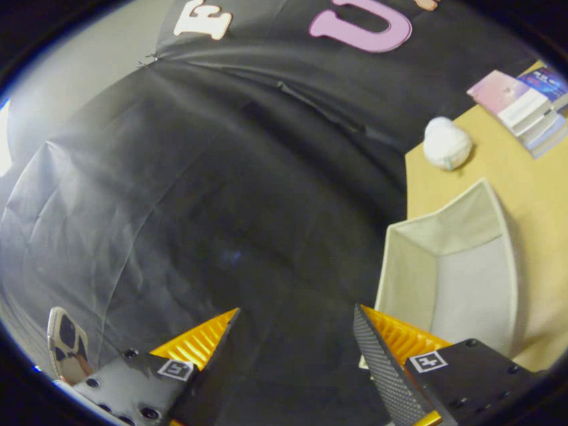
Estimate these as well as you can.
the spot at x=203, y=237 distance from viewpoint = 49.2 centimetres
distance the spot at x=300, y=379 to the spot at x=203, y=237 = 45.4 centimetres
camera depth of the spot at x=336, y=287 = 50.3 centimetres
the spot at x=124, y=136 z-depth = 53.6 centimetres
the spot at x=212, y=231 z-depth = 50.5 centimetres
distance from camera to the spot at x=238, y=134 = 63.5 centimetres
estimated depth of the spot at x=300, y=379 = 36.7 centimetres
sensor-to-spot at x=243, y=126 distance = 65.2 centimetres
